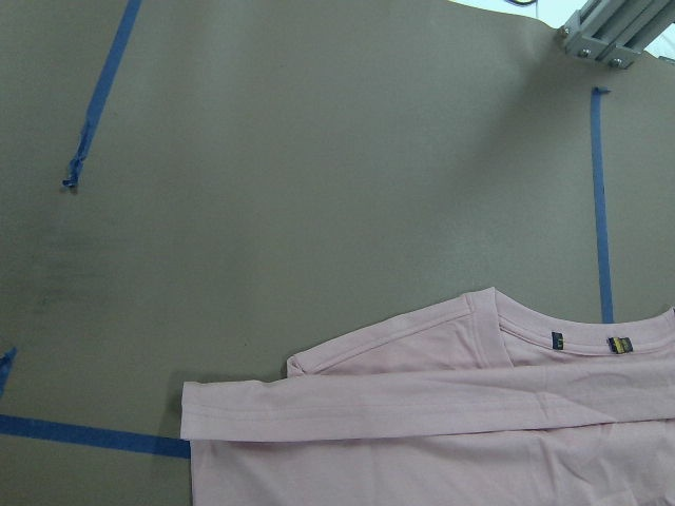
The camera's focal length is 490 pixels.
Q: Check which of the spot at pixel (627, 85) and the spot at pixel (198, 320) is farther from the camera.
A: spot at pixel (627, 85)
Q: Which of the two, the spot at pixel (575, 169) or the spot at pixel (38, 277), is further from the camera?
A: spot at pixel (575, 169)
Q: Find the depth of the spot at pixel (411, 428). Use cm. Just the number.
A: 31.7
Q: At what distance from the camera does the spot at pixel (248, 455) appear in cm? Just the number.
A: 29.5
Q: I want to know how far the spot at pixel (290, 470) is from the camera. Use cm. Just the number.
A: 29.6
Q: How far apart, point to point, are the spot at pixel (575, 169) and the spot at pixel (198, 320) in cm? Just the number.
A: 32.6
